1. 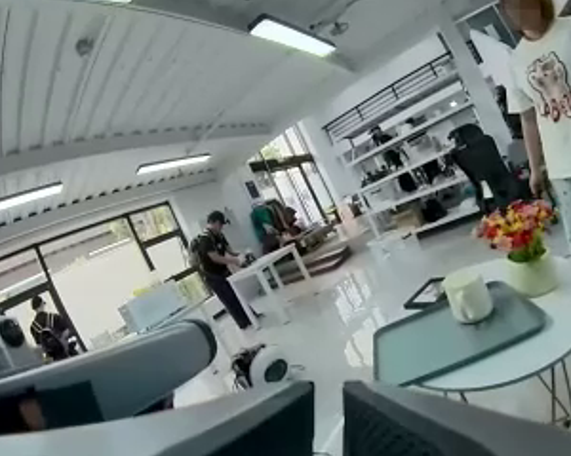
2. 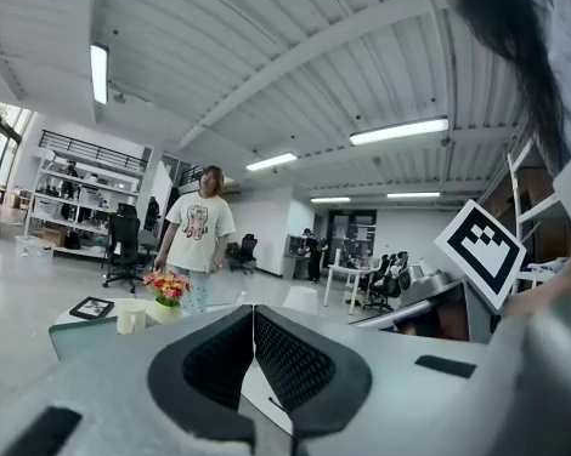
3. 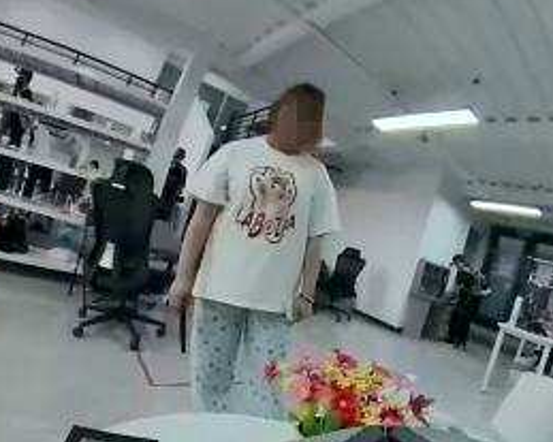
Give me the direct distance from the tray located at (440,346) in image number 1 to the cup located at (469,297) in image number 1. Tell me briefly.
I get 11 cm.
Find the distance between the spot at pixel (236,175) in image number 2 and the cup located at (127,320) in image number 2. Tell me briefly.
About 487 cm.
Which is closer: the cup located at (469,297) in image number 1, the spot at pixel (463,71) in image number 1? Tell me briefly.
I'd say the cup located at (469,297) in image number 1.
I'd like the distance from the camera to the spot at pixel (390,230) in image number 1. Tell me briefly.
It's roughly 373 cm from the lens.
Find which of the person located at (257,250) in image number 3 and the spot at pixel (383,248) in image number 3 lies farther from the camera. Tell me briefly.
The spot at pixel (383,248) in image number 3 is further.
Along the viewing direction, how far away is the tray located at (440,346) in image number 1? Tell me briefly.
Maybe 47 cm.
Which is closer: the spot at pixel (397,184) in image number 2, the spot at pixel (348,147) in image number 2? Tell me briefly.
The spot at pixel (348,147) in image number 2, I think.
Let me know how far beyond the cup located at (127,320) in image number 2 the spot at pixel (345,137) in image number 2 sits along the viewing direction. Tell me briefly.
Roughly 248 cm.
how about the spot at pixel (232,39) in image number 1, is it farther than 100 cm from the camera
Yes
